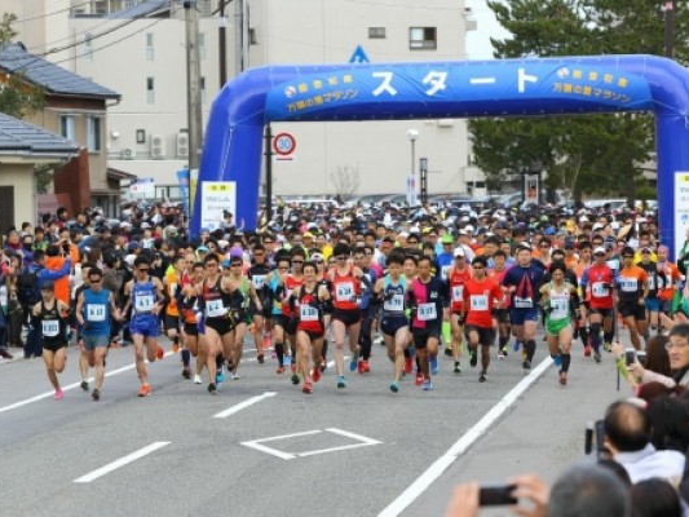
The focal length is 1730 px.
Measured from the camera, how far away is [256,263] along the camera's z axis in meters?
23.9

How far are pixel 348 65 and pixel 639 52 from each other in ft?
92.1

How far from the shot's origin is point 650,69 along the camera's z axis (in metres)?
29.7

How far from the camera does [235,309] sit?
2029 cm

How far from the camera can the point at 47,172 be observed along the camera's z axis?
157 feet

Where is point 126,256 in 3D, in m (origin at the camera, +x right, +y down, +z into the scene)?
(-3.39, -0.03, 26.84)

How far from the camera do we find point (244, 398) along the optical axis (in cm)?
1944

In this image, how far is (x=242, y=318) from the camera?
804 inches

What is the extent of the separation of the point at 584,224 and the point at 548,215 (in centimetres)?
1040

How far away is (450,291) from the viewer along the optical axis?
2190 centimetres

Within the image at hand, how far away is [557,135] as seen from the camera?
202ft

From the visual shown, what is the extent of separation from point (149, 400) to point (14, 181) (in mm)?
16122

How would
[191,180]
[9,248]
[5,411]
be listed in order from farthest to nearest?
[191,180]
[9,248]
[5,411]

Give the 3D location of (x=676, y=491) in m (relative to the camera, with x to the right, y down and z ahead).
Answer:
(1.24, 0.87, 6.44)

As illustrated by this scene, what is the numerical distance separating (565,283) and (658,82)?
9568mm

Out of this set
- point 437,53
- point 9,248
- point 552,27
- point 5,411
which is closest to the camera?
point 5,411

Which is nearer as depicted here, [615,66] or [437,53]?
[615,66]

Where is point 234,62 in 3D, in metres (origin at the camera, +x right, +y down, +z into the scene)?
(-4.91, -8.76, 77.45)

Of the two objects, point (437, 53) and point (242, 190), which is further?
point (437, 53)

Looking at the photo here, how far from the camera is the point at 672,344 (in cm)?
946

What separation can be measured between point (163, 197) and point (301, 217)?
95.8 feet

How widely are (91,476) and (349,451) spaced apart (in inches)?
96.1

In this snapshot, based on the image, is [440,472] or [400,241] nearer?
[440,472]
